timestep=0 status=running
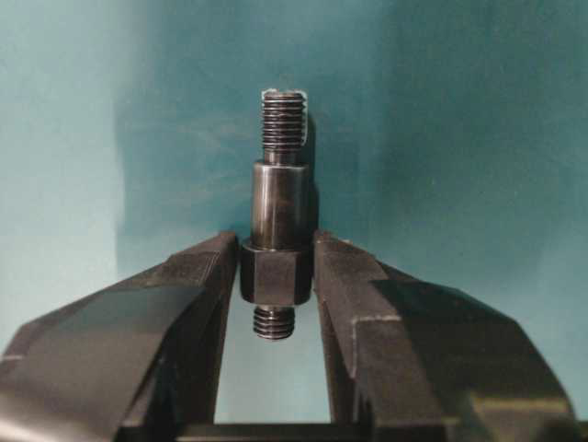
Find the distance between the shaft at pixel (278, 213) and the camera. ~15.5 cm.
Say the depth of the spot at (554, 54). ~14.0 cm.
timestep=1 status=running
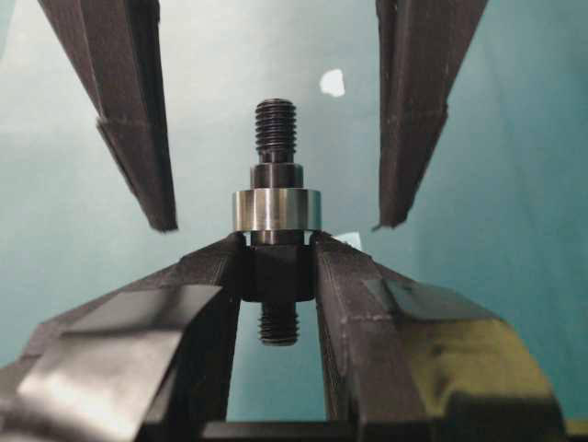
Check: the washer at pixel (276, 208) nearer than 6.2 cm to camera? No.
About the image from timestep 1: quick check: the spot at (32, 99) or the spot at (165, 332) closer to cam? The spot at (165, 332).
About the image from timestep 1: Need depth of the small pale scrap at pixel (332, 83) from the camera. ~27.5 cm.
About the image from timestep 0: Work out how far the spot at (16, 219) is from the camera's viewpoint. ~15.0 cm.
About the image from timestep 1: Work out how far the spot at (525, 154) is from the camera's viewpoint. ~24.9 cm.
